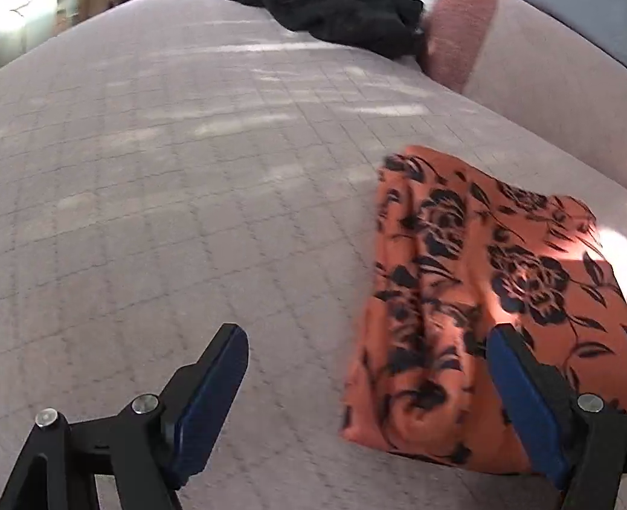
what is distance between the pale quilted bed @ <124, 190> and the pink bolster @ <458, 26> 60.2 centimetres.
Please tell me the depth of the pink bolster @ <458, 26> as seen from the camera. 53.7 centimetres.
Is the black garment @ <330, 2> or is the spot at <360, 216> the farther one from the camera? The black garment @ <330, 2>.
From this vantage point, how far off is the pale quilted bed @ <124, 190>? 25.8 centimetres.
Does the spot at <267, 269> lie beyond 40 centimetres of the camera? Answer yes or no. No.
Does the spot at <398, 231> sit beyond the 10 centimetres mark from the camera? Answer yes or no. Yes.
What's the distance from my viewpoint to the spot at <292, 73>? 44.3 centimetres.
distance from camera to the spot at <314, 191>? 31.1 centimetres.
